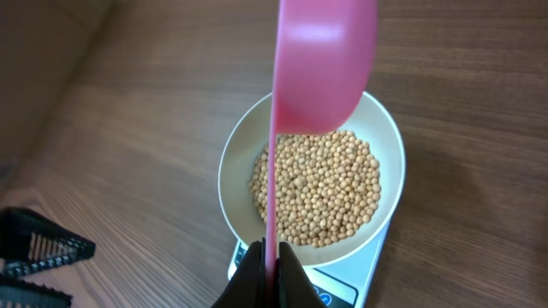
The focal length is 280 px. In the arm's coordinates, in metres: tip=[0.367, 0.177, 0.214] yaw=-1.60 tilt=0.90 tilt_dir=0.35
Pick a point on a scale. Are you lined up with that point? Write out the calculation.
Scale: pixel (339, 279)
Going straight down, the gripper lands at: (343, 262)
Offset right in the picture ≈ -0.021 m
Offset up in the picture ≈ -0.014 m
Picture right, in the arm's axes = (cos(yaw), sin(yaw)) = (cos(-1.60), sin(-1.60)) = (-0.029, -1.000)
Picture up, in the arm's axes = (-sin(yaw), cos(yaw)) = (1.000, -0.029)
Move = offset right · picture right + offset up · picture up = -0.021 · (-0.029, -1.000) + (-0.014) · (1.000, -0.029) = (-0.013, 0.021) m
Target = tip + move = (0.367, 0.177) + (-0.013, 0.021) = (0.354, 0.198) m
Length of the move = √((-0.013)² + 0.021²) = 0.025 m
Lined up (within 0.02 m)? 0.025 ≥ 0.02, so no
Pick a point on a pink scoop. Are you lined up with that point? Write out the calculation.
Pink scoop: pixel (326, 26)
Going straight down, the gripper lands at: (343, 262)
Offset right in the picture ≈ 0.029 m (measured parallel to the ground, though from here the point appears left of the landing spot)
Offset up in the picture ≈ 0.076 m
Picture right, in the arm's axes = (cos(yaw), sin(yaw)) = (cos(-1.60), sin(-1.60)) = (-0.029, -1.000)
Picture up, in the arm's axes = (-sin(yaw), cos(yaw)) = (1.000, -0.029)
Move = offset right · picture right + offset up · picture up = 0.029 · (-0.029, -1.000) + 0.076 · (1.000, -0.029) = (0.075, -0.031) m
Target = tip + move = (0.367, 0.177) + (0.075, -0.031) = (0.442, 0.146) m
Length of the move = √(0.075² + (-0.031)²) = 0.081 m
Lined up (within 0.02 m)? 0.081 ≥ 0.02, so no
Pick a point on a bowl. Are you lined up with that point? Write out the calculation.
Bowl: pixel (372, 123)
Going straight down, the gripper lands at: (343, 262)
Offset right in the picture ≈ 0.032 m
Offset up in the picture ≈ 0.117 m
Picture right, in the arm's axes = (cos(yaw), sin(yaw)) = (cos(-1.60), sin(-1.60)) = (-0.029, -1.000)
Picture up, in the arm's axes = (-sin(yaw), cos(yaw)) = (1.000, -0.029)
Move = offset right · picture right + offset up · picture up = 0.032 · (-0.029, -1.000) + 0.117 · (1.000, -0.029) = (0.116, -0.035) m
Target = tip + move = (0.367, 0.177) + (0.116, -0.035) = (0.483, 0.142) m
Length of the move = √(0.116² + (-0.035)²) = 0.121 m
Lined up (within 0.02 m)? 0.121 ≥ 0.02, so no
